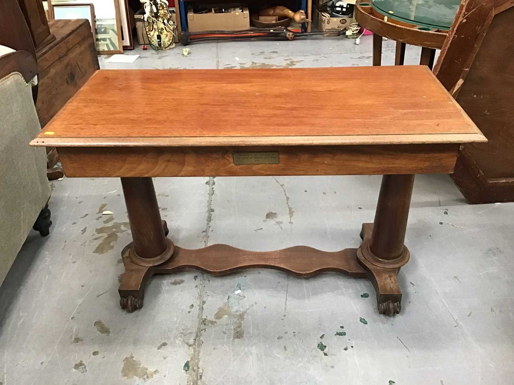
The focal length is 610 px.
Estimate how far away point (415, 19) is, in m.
2.23
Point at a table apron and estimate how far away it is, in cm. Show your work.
Pixel: (227, 165)
Edges: (60, 159), (455, 159)
Span in pixels = 455 - 60 = 395 px
True span ≈ 99.2 cm
Distance from the camera = focal length · true span / span in pixels = 610 · 99.2 / 395 = 153.2 cm
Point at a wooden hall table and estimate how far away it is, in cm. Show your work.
Pixel: (261, 149)
Edges: (30, 142), (484, 139)
Span in pixels = √((484 - 30)² + (142 - 139)²) = 454 px
True span ≈ 118.8 cm
Distance from the camera = focal length · true span / span in pixels = 610 · 118.8 / 454 = 159.6 cm
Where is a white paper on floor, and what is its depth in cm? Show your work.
Pixel: (122, 58)
Edges: (105, 60), (138, 56)
Span in pixels = √((138 - 105)² + (60 - 56)²) = 33 px
True span ≈ 22.6 cm
Distance from the camera = focal length · true span / span in pixels = 610 · 22.6 / 33 = 417.8 cm
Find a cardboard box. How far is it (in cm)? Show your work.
Pixel: (219, 19)
Edges: (187, 21), (249, 17)
Span in pixels = √((249 - 187)² + (21 - 17)²) = 62 px
True span ≈ 45.4 cm
Distance from the camera = focal length · true span / span in pixels = 610 · 45.4 / 62 = 446.7 cm
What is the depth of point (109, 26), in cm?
422.1
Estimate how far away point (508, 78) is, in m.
2.08
